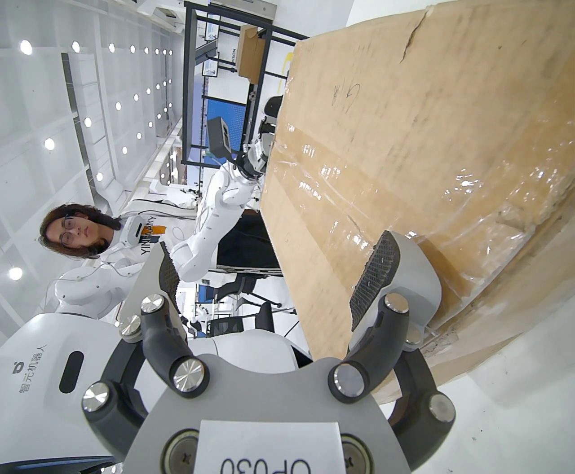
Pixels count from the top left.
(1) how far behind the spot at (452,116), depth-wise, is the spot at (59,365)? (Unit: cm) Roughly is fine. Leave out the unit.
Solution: 24
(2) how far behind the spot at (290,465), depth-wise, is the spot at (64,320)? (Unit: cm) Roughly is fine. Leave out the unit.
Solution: 36
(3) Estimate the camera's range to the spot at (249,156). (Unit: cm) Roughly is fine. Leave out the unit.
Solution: 47
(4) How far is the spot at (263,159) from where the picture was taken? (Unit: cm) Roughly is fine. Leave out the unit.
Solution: 46
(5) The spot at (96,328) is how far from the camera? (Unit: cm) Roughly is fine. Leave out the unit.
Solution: 42
